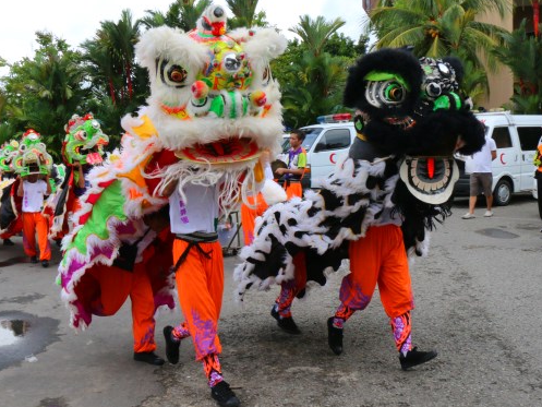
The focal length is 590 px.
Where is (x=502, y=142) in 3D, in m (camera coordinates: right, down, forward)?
(5.01, -1.33, 13.09)

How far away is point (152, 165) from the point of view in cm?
340

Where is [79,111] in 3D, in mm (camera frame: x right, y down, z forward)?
(-5659, -2703, 17159)

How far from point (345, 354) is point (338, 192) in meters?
1.20

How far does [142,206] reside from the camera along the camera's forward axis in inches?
140

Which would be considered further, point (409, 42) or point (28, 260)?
point (409, 42)

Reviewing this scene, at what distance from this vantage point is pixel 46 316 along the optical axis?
17.1 ft

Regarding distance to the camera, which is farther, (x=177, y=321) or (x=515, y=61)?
(x=515, y=61)

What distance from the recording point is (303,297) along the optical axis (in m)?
4.35

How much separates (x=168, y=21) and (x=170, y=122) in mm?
13669

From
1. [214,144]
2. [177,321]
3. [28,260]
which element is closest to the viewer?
[214,144]

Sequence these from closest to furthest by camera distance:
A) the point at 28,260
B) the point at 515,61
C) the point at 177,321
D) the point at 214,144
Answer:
the point at 214,144
the point at 177,321
the point at 28,260
the point at 515,61

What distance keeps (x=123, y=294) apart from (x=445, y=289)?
3278mm

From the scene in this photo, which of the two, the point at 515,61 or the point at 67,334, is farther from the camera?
the point at 515,61

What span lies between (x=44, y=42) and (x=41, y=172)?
21.2 m

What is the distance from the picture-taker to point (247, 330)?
15.2 feet

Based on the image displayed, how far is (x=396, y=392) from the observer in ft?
11.4

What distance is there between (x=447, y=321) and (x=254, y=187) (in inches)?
88.0

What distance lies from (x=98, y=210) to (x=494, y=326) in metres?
3.08

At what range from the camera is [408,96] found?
338 centimetres

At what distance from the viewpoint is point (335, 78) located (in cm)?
1903

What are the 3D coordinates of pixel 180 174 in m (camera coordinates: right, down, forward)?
(-0.50, -0.16, 3.27)

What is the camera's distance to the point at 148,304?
13.0 ft
